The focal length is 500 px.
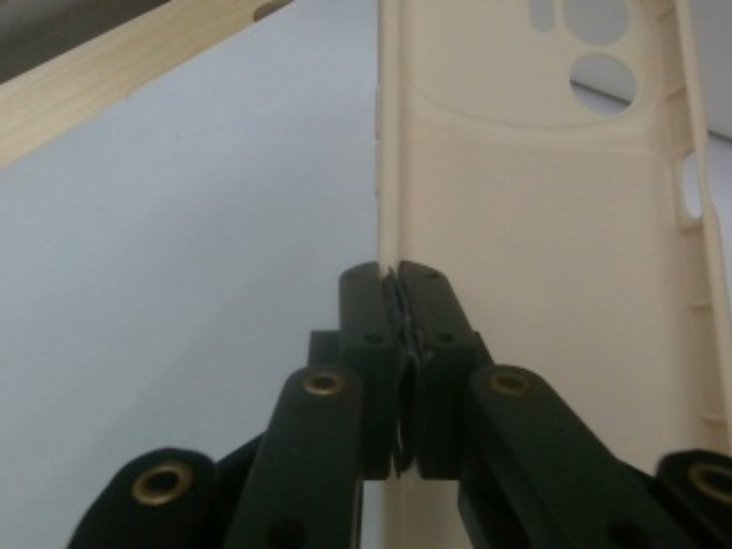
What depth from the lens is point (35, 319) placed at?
185 mm

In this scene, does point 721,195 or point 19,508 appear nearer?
point 19,508

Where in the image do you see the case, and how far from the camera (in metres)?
[543, 207], 0.114 metres

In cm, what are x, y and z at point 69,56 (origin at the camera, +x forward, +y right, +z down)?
(31.7, -19.6, -14.5)

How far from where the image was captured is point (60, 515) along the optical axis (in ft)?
0.48

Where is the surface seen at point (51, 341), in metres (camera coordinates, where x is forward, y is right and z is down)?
(0.180, -0.118, 0.025)

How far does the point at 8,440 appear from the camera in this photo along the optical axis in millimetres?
159

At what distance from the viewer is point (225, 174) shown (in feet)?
0.77

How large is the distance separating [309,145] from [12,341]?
0.15 metres

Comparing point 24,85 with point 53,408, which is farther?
point 24,85

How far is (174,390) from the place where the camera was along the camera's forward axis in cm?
17.2

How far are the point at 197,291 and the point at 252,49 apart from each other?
17.5 cm

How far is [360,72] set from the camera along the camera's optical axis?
0.29 metres

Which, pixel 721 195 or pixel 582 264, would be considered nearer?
pixel 582 264

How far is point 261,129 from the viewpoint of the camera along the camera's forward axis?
25.5 cm

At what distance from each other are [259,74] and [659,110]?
0.22m

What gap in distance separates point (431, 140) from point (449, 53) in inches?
0.90

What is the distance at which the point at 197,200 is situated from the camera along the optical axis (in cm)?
22.5
